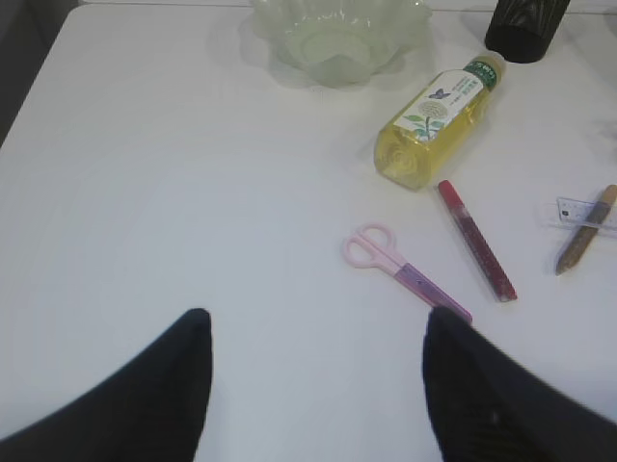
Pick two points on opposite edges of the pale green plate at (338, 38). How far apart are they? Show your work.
Real span ≈ 18.6 cm
Opposite edges: (270, 43), (419, 43)
Span in pixels = 419 - 270 = 149 px
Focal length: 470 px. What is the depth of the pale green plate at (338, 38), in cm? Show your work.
Distance = focal length * real span / span in pixels = 470 * 18.6 / 149 = 58.7 cm
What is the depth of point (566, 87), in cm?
58.1
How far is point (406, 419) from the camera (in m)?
0.334
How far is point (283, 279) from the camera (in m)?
0.399
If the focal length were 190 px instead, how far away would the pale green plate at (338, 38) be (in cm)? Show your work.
Distance = focal length * real span / span in pixels = 190 * 18.6 / 149 = 23.7 cm
